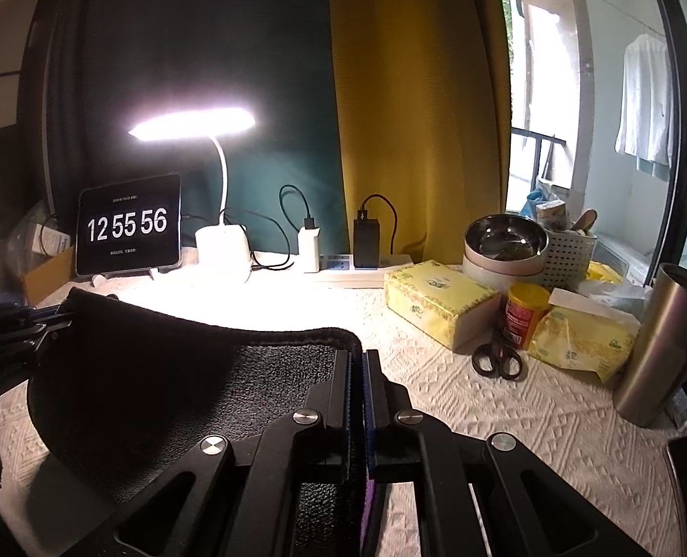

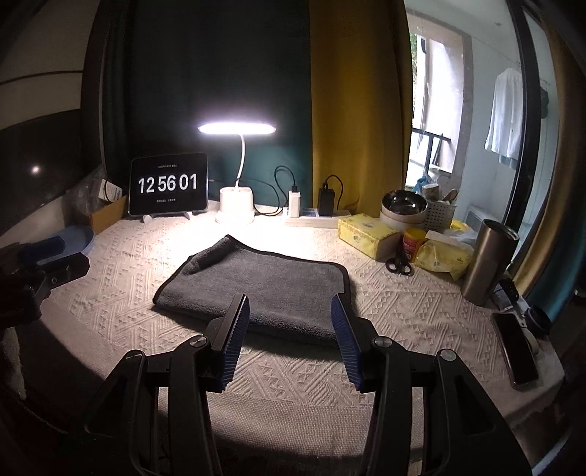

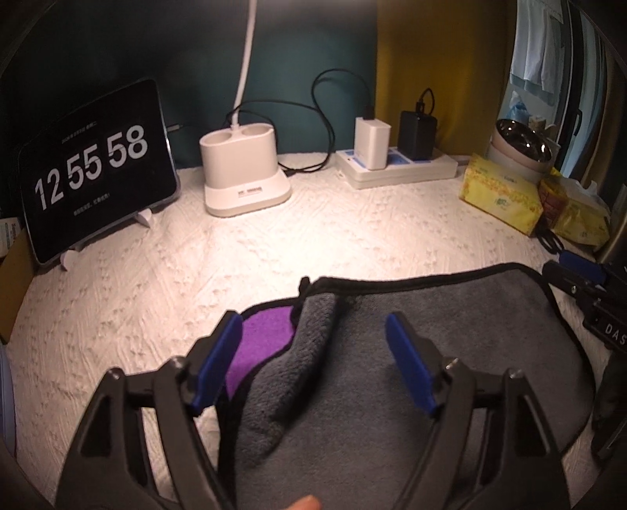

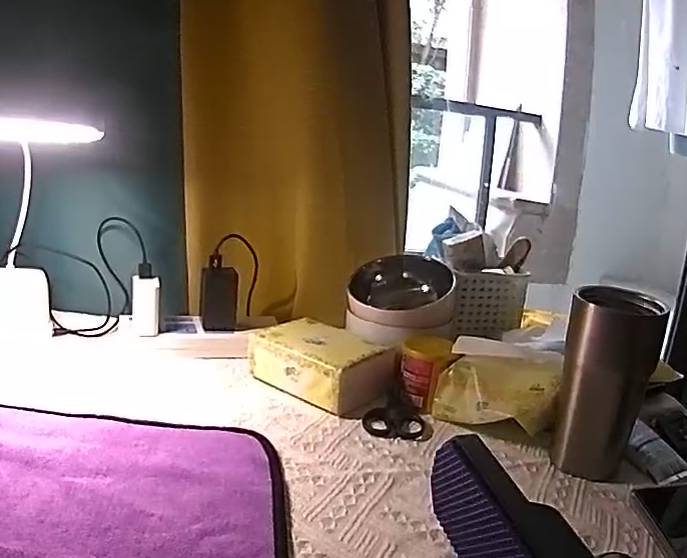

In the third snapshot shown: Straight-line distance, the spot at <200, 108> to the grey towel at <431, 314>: 361 millimeters.
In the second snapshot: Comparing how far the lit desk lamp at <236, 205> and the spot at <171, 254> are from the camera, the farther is the lit desk lamp at <236, 205>.
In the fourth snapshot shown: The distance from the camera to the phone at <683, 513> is 422 millimeters.
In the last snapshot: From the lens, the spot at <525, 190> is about 2575 millimeters away.
